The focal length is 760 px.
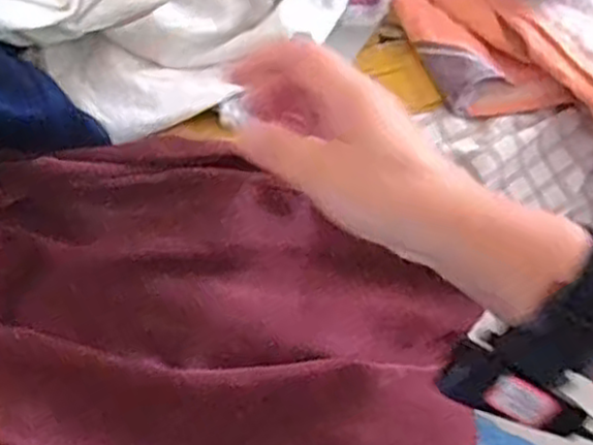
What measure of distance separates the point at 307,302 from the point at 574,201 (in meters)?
0.217

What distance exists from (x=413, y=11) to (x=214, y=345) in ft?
0.928

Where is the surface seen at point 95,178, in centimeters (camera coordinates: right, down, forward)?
(-13.7, -2.9, 51.2)

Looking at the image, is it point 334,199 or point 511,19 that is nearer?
point 334,199

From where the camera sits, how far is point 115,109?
0.552 meters

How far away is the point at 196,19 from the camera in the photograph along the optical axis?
559 mm

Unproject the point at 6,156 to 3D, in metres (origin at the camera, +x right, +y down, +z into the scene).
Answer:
(-0.193, -0.043, 0.498)

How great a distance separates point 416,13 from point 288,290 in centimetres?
22.3

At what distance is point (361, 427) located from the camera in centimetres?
48.2

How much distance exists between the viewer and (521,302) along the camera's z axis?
0.351m

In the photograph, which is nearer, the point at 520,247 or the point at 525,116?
the point at 520,247

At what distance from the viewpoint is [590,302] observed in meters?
0.340

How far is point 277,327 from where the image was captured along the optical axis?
531mm

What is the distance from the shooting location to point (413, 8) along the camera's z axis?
59.1 centimetres

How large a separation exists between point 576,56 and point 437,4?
109 mm

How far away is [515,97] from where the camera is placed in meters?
0.601

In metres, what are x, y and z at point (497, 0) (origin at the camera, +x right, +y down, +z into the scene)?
(0.141, -0.155, 0.590)

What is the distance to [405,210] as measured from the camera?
358 millimetres

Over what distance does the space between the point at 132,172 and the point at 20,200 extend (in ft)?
0.256

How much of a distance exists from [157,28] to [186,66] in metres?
0.033

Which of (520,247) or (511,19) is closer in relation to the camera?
(520,247)
